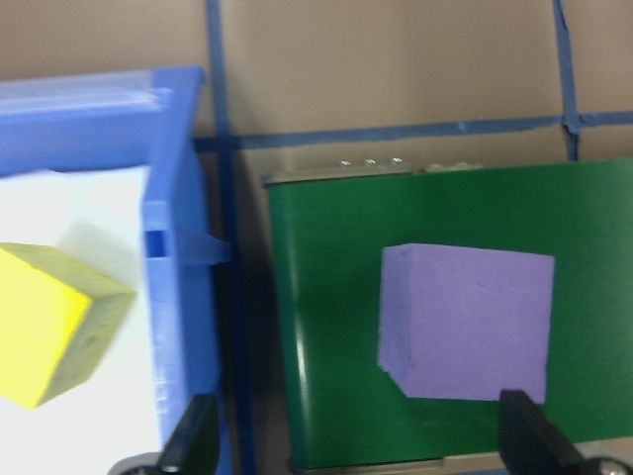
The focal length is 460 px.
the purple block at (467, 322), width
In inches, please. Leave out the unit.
3.4
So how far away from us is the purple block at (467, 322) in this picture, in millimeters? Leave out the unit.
216
